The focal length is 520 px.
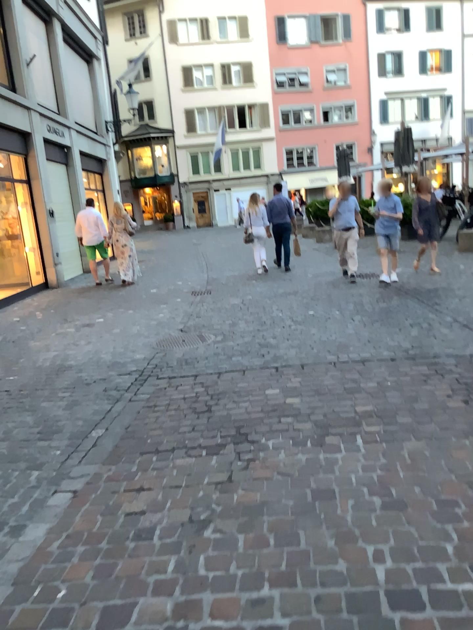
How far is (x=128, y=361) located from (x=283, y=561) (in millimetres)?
3242

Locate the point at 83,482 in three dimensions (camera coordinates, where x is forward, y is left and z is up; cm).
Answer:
(276, 80, -92)

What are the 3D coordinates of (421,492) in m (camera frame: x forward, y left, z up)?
(2.28, -0.81, -0.80)

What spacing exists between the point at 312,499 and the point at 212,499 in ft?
1.52

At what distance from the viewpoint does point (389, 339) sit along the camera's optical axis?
465 cm

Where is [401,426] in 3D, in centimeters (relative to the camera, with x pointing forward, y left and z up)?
(293, -93, -66)

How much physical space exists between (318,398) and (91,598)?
1974 mm

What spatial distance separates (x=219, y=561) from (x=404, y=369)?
2363mm

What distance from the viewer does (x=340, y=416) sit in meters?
3.17

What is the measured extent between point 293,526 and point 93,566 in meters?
0.80

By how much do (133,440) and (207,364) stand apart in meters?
1.46

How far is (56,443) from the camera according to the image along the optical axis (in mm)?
3293

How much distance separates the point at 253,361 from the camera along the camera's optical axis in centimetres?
448

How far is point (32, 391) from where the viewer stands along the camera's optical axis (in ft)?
14.1

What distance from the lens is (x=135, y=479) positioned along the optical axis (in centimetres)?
270

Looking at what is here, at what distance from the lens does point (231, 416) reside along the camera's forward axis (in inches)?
133

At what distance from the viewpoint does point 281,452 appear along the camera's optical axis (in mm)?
2773

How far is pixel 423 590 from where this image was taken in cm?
171
